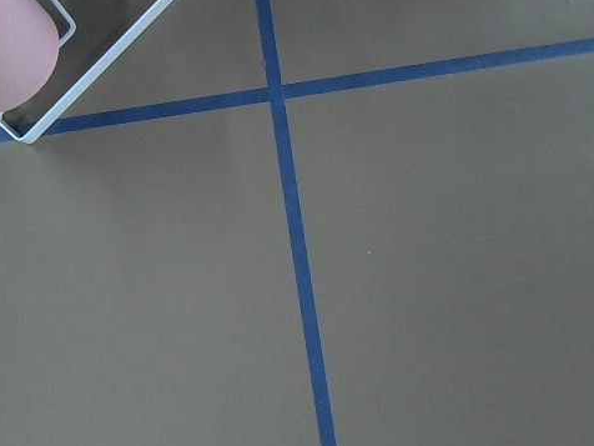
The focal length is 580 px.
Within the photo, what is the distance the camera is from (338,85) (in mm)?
388

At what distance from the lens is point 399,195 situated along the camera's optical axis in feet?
1.266

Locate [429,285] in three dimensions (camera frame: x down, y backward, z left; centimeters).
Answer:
(4.1, -38.4, -8.7)

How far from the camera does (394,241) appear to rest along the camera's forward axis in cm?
38.5

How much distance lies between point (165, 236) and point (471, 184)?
0.674 ft

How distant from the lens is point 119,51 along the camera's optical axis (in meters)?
0.386

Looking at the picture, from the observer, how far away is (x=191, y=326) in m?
0.383

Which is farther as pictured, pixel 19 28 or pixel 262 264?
pixel 262 264

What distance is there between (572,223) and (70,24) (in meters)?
0.357

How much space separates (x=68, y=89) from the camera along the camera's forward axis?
1.268 ft

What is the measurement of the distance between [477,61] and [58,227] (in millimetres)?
302

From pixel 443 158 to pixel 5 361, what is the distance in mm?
318

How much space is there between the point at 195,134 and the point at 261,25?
0.284ft

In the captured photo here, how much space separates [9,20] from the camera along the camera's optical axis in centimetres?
29.0

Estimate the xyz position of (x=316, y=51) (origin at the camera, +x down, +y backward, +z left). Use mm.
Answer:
(-116, -389, -13)

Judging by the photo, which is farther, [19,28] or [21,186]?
[21,186]

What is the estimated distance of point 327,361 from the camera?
1.255 ft

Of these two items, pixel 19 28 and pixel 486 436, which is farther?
pixel 486 436

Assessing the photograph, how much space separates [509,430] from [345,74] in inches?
10.06

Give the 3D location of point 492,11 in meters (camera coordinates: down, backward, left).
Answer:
(-0.143, -0.389, -0.132)

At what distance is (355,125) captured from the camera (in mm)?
387
